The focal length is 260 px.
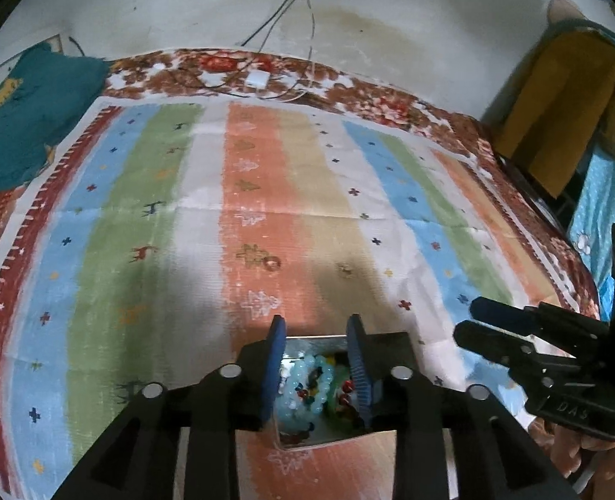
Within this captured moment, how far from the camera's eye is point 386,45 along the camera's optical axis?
795 millimetres

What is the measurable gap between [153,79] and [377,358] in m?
0.902

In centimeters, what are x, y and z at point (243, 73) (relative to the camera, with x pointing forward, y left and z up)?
(72.0, 21.9, 59.3)

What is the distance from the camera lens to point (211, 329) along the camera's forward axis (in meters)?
0.249

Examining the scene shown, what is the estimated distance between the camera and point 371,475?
0.182 m

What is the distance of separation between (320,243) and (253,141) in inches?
10.97

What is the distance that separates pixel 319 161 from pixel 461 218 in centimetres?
36.5

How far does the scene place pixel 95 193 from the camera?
308 mm

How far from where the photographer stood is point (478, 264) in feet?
1.516

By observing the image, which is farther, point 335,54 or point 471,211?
point 335,54

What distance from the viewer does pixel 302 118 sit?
62.9 centimetres

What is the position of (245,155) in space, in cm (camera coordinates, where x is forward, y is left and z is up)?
(46.1, 11.6, 17.7)

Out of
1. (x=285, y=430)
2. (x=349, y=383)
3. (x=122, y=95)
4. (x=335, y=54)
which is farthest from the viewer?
(x=335, y=54)

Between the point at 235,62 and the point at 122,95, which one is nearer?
the point at 122,95

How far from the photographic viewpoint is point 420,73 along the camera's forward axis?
898 millimetres

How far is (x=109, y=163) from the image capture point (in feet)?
1.164

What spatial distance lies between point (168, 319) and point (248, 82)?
755mm

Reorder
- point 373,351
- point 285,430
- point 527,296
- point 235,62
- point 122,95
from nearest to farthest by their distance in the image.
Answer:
point 373,351 < point 285,430 < point 527,296 < point 122,95 < point 235,62

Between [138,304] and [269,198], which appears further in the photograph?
[269,198]

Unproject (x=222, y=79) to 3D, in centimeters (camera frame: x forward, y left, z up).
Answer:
(67.3, 27.4, 54.4)

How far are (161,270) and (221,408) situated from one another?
10.21 inches

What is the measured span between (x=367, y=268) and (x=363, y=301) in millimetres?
57

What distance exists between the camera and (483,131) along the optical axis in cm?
98.7
